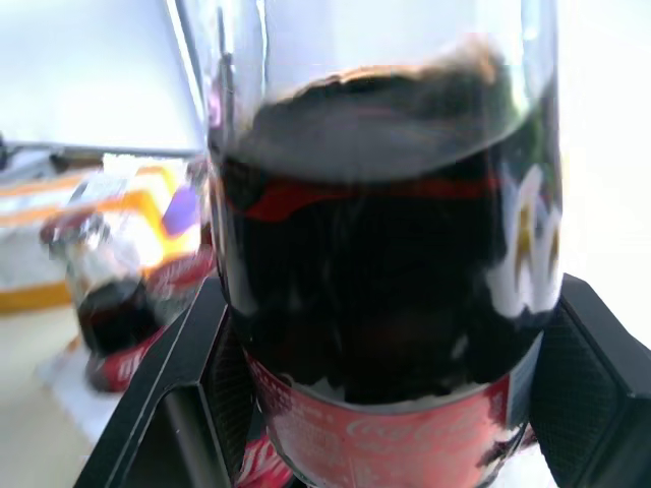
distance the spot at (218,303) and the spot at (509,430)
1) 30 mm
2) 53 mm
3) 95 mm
2) 53 mm
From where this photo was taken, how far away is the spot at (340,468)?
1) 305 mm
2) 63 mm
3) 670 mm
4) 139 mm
2) 63 mm
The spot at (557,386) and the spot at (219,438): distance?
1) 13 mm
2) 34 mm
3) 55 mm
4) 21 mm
3) 55 mm
